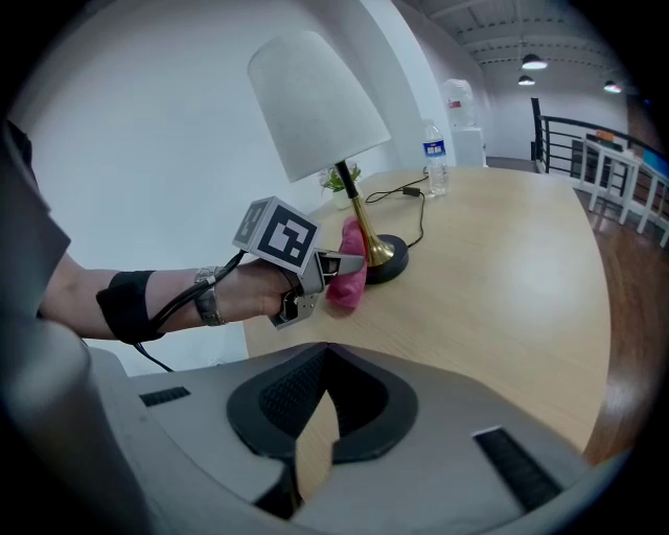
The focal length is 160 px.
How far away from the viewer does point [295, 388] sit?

7.0cm

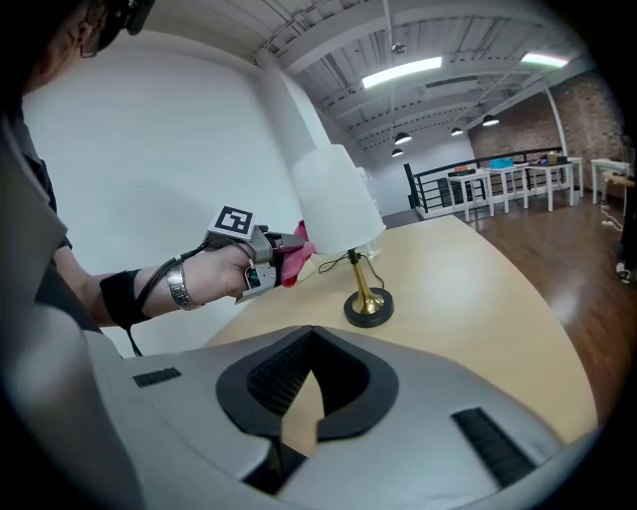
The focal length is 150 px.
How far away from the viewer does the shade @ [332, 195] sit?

23.3cm

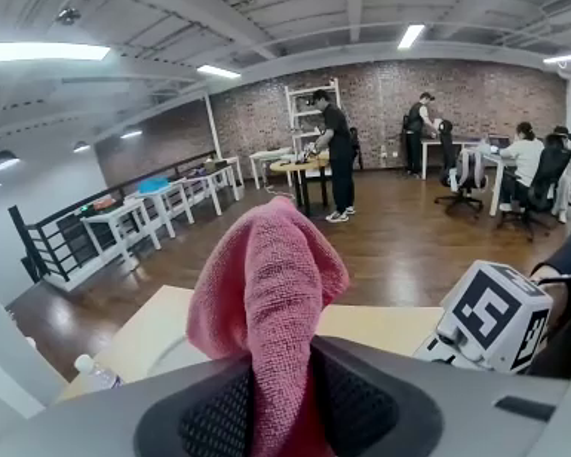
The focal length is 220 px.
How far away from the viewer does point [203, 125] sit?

516.0cm

